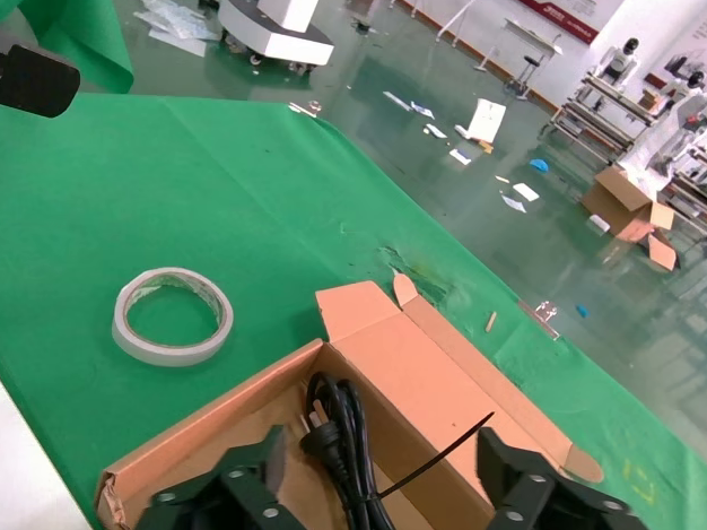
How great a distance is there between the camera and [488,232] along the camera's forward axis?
283.3 cm

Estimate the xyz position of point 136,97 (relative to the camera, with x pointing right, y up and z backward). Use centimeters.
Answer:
(-28.9, 22.2, -58.7)

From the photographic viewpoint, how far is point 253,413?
1.100 ft

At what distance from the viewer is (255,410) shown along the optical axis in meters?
0.336

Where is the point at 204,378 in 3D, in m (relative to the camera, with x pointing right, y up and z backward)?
(-0.115, -0.088, -0.343)

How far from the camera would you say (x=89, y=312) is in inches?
13.33

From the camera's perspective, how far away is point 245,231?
49.3 cm

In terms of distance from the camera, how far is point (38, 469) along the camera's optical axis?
251 millimetres

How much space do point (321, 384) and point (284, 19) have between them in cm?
287.5

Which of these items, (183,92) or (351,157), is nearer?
(351,157)

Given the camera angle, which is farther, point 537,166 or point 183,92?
point 537,166

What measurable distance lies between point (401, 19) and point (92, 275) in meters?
7.488

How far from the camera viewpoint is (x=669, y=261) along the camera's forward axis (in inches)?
151.40

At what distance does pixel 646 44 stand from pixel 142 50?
6.786 m

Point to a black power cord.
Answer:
[338,429]

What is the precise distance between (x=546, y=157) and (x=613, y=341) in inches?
111.62

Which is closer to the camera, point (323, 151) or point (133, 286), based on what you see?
point (133, 286)

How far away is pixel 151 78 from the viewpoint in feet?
7.177
